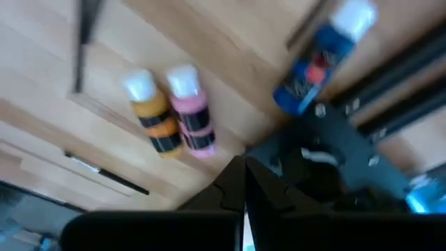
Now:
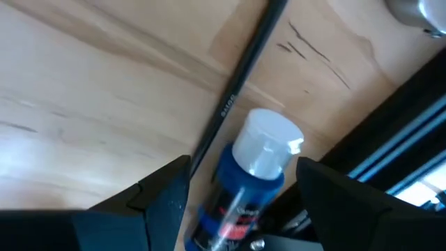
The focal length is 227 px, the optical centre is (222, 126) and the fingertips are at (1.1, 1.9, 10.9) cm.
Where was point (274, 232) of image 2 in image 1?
[334, 107]
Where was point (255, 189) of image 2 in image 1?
[336, 38]
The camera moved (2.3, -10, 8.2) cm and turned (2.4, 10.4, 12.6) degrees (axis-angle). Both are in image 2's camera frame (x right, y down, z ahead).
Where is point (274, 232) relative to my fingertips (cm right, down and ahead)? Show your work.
Same point in image 1: (334, 107)
Lens distortion: small
With the camera's turn undone = (334, 107) rotated by (-2.4, -10.4, -12.6) degrees = (281, 99)
Disparity in y = 99 − 232 = -133 px
Pixels from centre = 99 − 126 = -27 px
Depth = (focal length × move down − pixels from centre × move ahead) ÷ disparity = (227 × (-10) − (-27) × 8.2) ÷ (-133) = (-2270 − (-221.4)) ÷ (-133) = -2048.6 ÷ (-133) = 15.4 cm
Right of the camera = (x − centre x) × depth ÷ focal length = (274 − 222) × 15.4 ÷ 227 = 3.5 cm
Down from the camera = (y − centre y) × depth ÷ focal length = (232 − 126) × 15.4 ÷ 227 = 7.2 cm
Offset = (right, down, depth) − fingertips = (3.5, 7.2, 15.4) − (1.1, 1.9, 10.9) = (2.4, 5.3, 4.5) cm
Between the fingers? no
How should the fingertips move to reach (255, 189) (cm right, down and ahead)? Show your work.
Same point in image 1: (336, 38)
Lens distortion: small
With the camera's turn undone = (336, 38) rotated by (-2.4, -10.4, -12.6) degrees = (269, 37)
Disparity in y = 37 − 189 = -152 px
Pixels from centre = 37 − 126 = -89 px
Depth = (focal length × move down − pixels from centre × move ahead) ÷ disparity = (227 × (-10) − (-89) × 8.2) ÷ (-152) = (-2270 − (-729.8)) ÷ (-152) = -1540.2 ÷ (-152) = 10.1 cm
Right of the camera = (x − centre x) × depth ÷ focal length = (255 − 222) × 10.1 ÷ 227 = 1.5 cm
Down from the camera = (y − centre y) × depth ÷ focal length = (189 − 126) × 10.1 ÷ 227 = 2.8 cm
Offset = (right, down, depth) − fingertips = (1.5, 2.8, 10.1) − (1.1, 1.9, 10.9) = (0.4, 0.9, -0.8) cm
Between the fingers? yes
